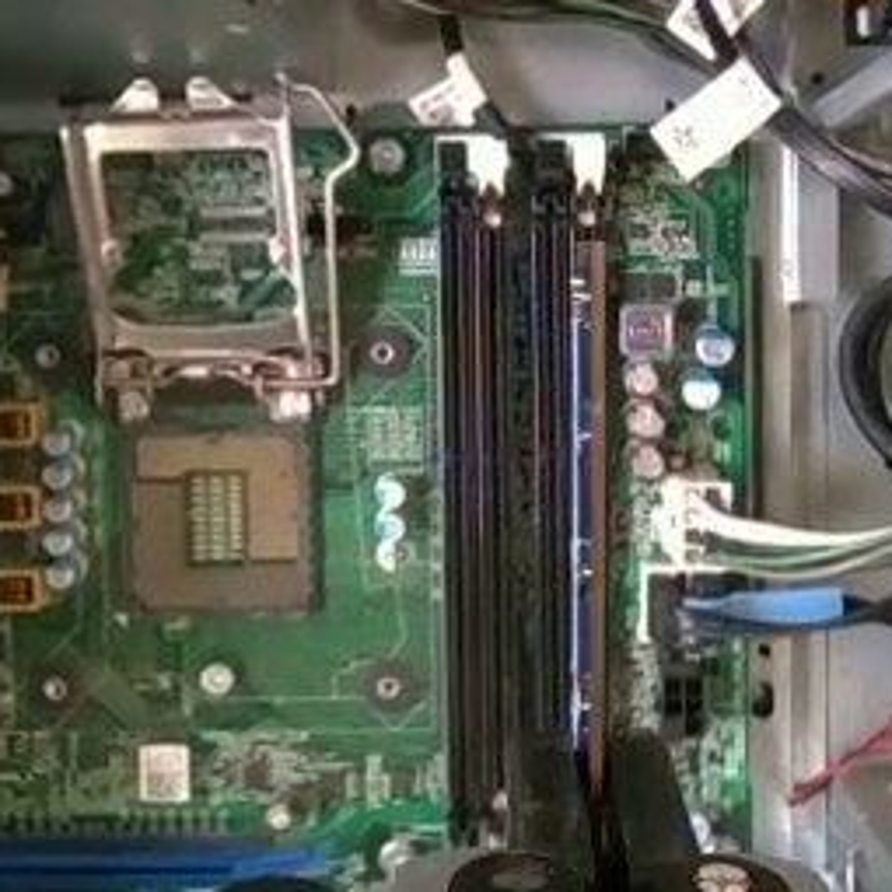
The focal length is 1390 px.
<question>Edge to edge, how wide is the CPU socket?</question>
<answer>about 40 mm</answer>
<question>Estimate how far from the lens the CPU socket is.</question>
<answer>about 309 mm</answer>
<question>The ram — depth?</question>
<answer>about 301 mm</answer>
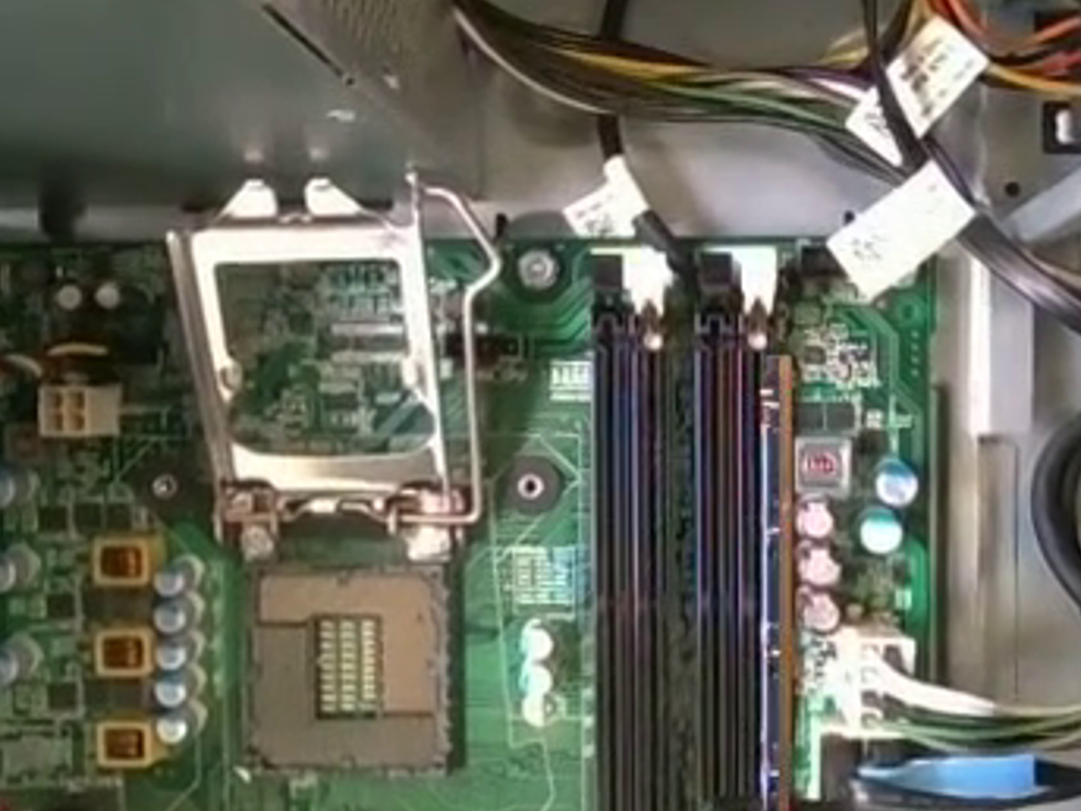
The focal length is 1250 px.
<question>Edge to edge, how wide is the processor socket?</question>
<answer>about 40 mm</answer>
<question>Estimate how far from the lens the processor socket is.</question>
<answer>about 253 mm</answer>
<question>The ram — depth?</question>
<answer>about 244 mm</answer>
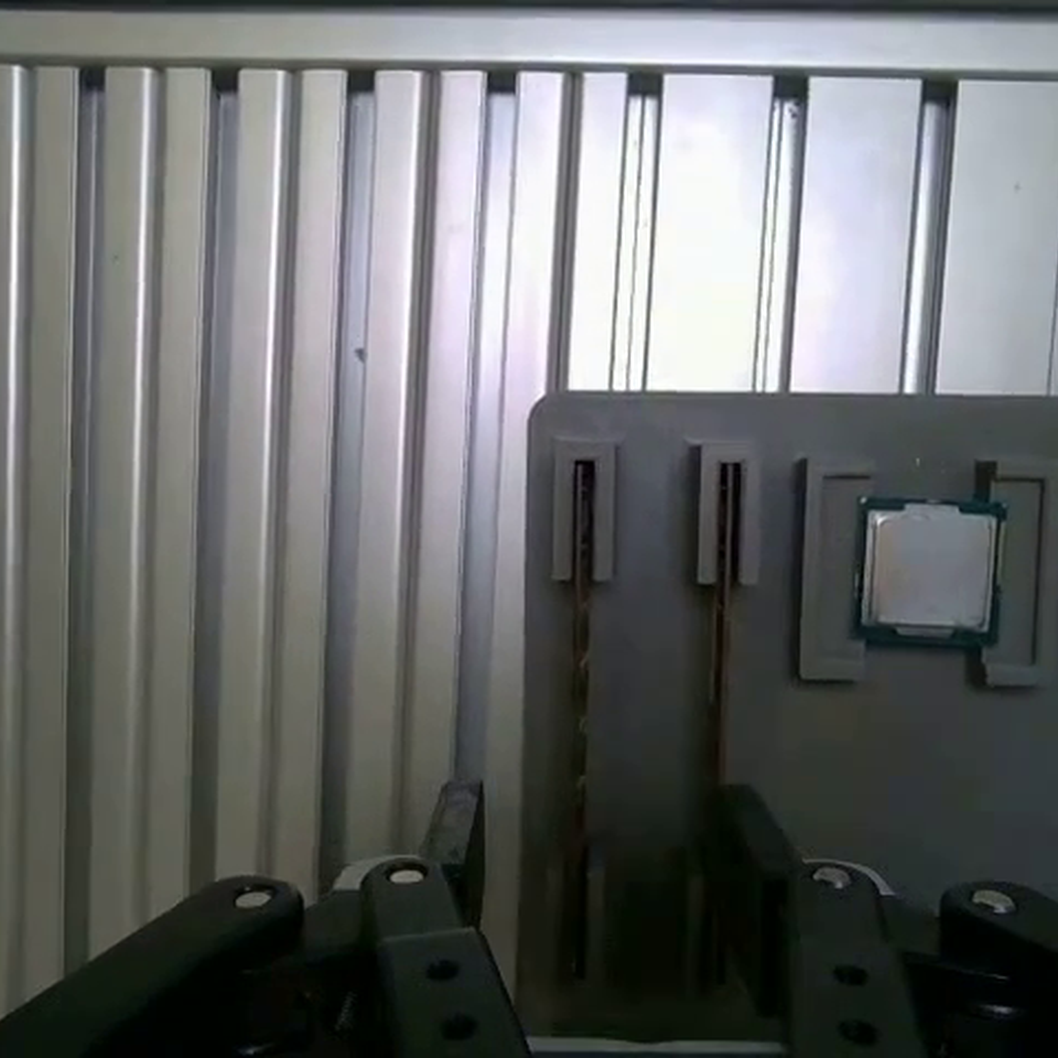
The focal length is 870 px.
<question>Edge to edge, how wide is the processor chip?</question>
<answer>about 35 mm</answer>
<question>Estimate how far from the lens the grey holder tray is.</question>
<answer>about 235 mm</answer>
<question>The processor chip — depth?</question>
<answer>about 220 mm</answer>
